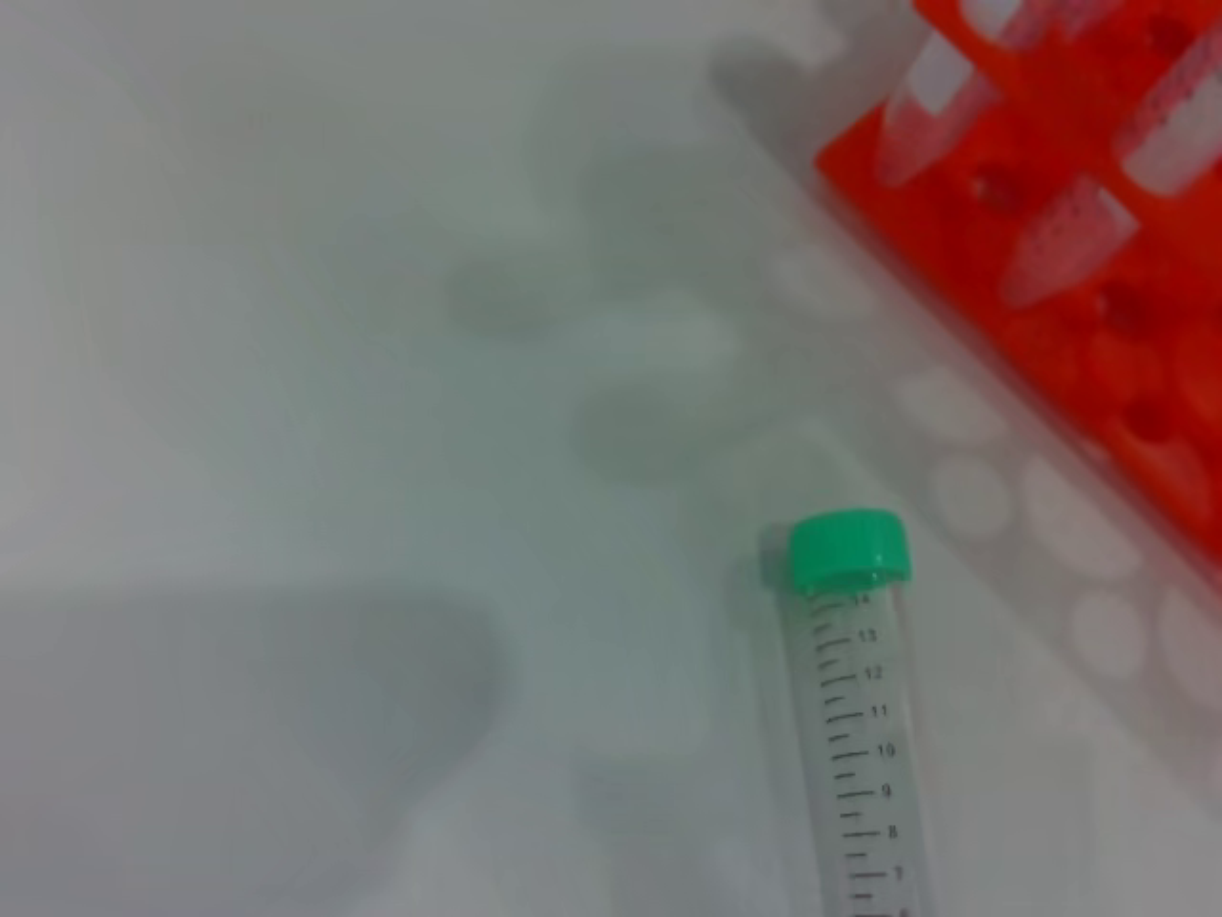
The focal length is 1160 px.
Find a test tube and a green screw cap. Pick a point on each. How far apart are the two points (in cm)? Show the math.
Test tube: at (1169, 144), depth ~ 19.0 cm
Green screw cap: at (854, 549), depth ~ 19.7 cm
Gap across the image ~ 8.2 cm
Depth gap = 19.7 - 19.0 = 0.7 cm
Total distance = sqrt(gap across the image**2 + depth gap**2) = sqrt(8.2**2 + 0.7**2) = 8.2 cm
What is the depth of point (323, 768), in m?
0.18
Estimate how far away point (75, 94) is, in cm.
21.6
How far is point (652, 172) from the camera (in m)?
0.24
